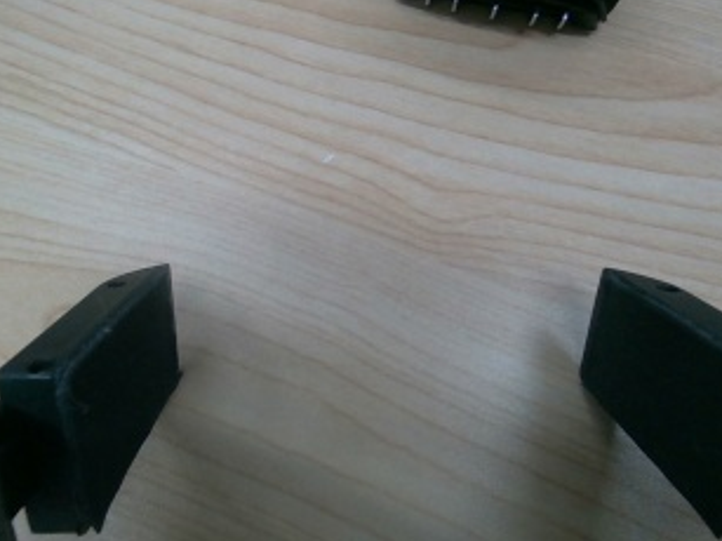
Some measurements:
Which object has the greater depth, the surface at (43, 521) or the surface at (589, 377)? Answer in a sentence.
Answer: Seen from the camera, of the surface at (43, 521) and the surface at (589, 377) the further one is the surface at (589, 377).
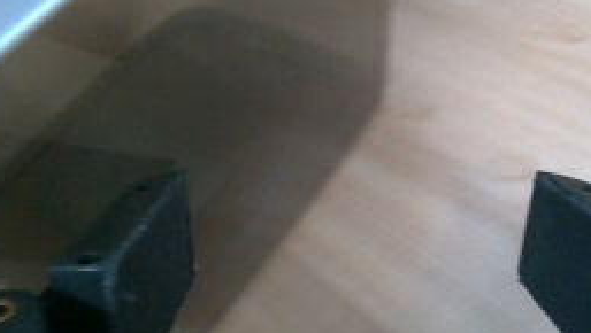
Which object has the greater depth, the surface at (576, 272) or the surface at (366, 35)? Answer in a sentence.
Answer: Seen from the camera, of the surface at (576, 272) and the surface at (366, 35) the further one is the surface at (366, 35).
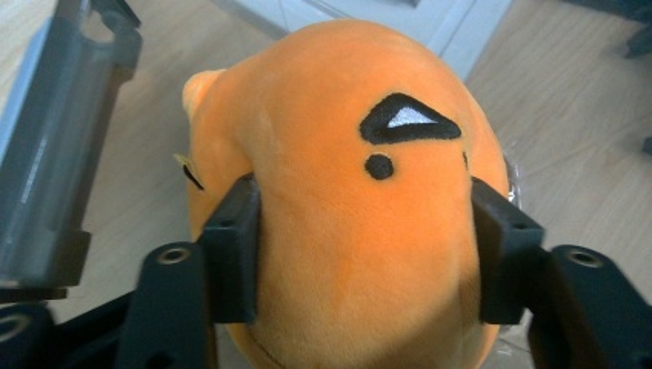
Which object has the greater depth, the surface at (146, 117) or the surface at (485, 294)? Answer in a sentence.
Answer: Seen from the camera, of the surface at (146, 117) and the surface at (485, 294) the further one is the surface at (146, 117).
